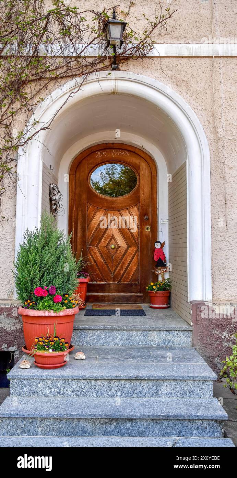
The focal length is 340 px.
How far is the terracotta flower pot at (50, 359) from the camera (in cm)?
286.1
